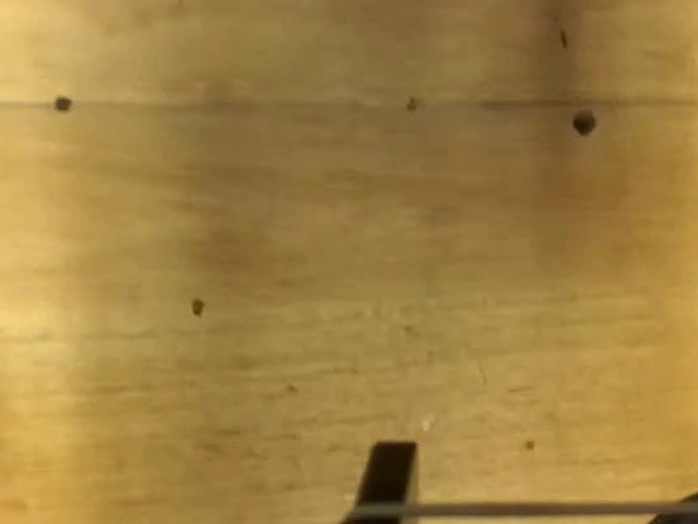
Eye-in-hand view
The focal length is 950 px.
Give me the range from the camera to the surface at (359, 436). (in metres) About 0.38 m
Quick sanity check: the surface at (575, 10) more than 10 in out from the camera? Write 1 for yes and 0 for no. 1
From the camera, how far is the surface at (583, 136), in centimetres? About 38 cm
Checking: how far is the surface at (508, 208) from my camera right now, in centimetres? About 38 cm
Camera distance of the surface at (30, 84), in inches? About 15 in
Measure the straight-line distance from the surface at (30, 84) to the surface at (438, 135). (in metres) About 0.15 m
